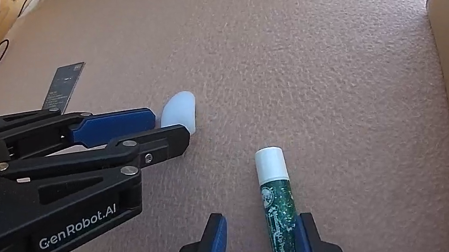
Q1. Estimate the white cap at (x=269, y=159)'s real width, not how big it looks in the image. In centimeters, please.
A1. 1.5 centimeters

